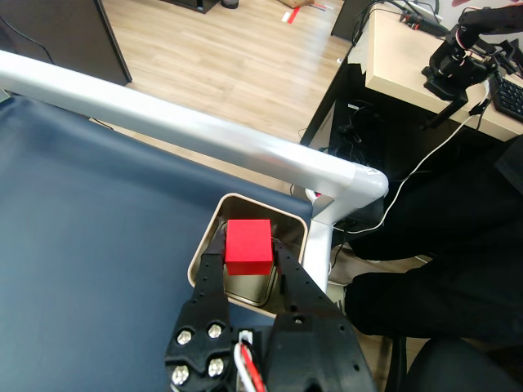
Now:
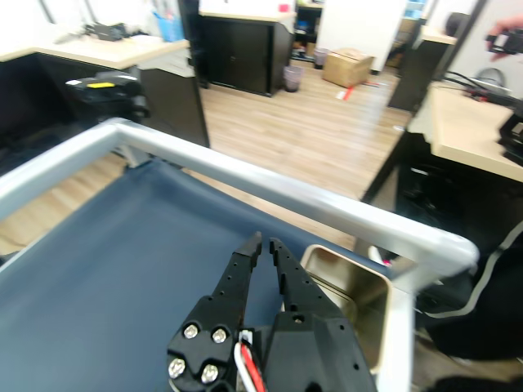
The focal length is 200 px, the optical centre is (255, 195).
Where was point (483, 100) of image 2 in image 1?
[417, 27]
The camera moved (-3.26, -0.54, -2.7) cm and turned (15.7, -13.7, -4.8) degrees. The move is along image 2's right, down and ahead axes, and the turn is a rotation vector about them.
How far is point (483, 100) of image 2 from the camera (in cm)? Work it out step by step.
Same point in image 1: (417, 27)
Lens distortion: too large to triangulate
Depth: about 50.1 cm
